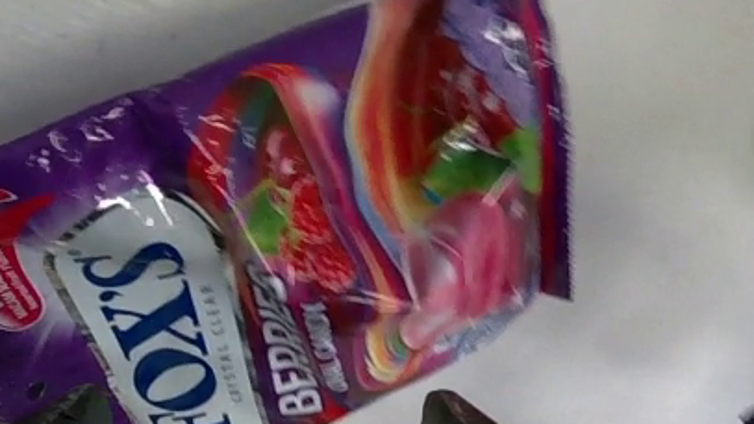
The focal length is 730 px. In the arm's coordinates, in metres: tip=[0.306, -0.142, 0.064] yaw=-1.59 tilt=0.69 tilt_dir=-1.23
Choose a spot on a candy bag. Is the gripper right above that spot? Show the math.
Candy bag: pixel (265, 269)
Spot straight below the gripper: (209, 353)
Offset right in the picture ≈ 0.012 m
Offset up in the picture ≈ 0.020 m
Picture right, in the arm's axes = (cos(yaw), sin(yaw)) = (cos(-1.59), sin(-1.59)) = (-0.019, -1.000)
Picture up, in the arm's axes = (-sin(yaw), cos(yaw)) = (1.000, -0.019)
Move = offset right × picture right + offset up × picture up = 0.012 × (-0.019, -1.000) + 0.020 × (1.000, -0.019) = (0.020, -0.012) m
Target = tip + move = (0.306, -0.142) + (0.020, -0.012) = (0.326, -0.154) m
Length of the move = √(0.020² + (-0.012)²) = 0.023 m
Lined up (within 0.02 m)? 0.023 ≥ 0.02, so no
